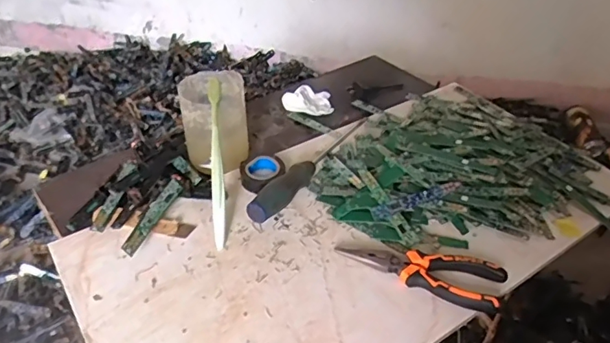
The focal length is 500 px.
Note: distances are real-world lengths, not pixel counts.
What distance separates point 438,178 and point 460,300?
14.5cm

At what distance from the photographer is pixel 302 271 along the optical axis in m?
0.49

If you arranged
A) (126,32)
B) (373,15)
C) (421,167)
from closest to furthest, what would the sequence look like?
(421,167) < (373,15) < (126,32)

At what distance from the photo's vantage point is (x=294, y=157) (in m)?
0.62

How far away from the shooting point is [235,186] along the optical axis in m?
0.57

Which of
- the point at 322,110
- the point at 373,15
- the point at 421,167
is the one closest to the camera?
the point at 421,167

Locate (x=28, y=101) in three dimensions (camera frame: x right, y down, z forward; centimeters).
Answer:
(-76.0, -19.3, 137.8)

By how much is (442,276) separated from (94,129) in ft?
3.58

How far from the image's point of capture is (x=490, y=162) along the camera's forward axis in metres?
0.56

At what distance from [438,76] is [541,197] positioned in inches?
34.48

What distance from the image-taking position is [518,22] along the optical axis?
1396 mm

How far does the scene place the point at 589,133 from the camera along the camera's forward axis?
1.15 m

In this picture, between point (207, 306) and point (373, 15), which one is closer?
point (207, 306)

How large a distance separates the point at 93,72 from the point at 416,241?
1229 mm

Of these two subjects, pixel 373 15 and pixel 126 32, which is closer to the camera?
pixel 373 15

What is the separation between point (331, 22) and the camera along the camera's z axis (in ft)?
4.46

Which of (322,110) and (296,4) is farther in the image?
(296,4)

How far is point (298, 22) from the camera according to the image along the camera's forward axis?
136.8 centimetres

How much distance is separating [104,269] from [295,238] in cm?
18.7

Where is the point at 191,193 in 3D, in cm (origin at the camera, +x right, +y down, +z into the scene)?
(-12.5, 2.4, 55.0)

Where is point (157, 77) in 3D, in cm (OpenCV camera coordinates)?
(-41.8, -26.5, 141.6)

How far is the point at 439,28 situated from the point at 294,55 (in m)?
0.40

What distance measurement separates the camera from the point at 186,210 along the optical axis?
0.54 meters
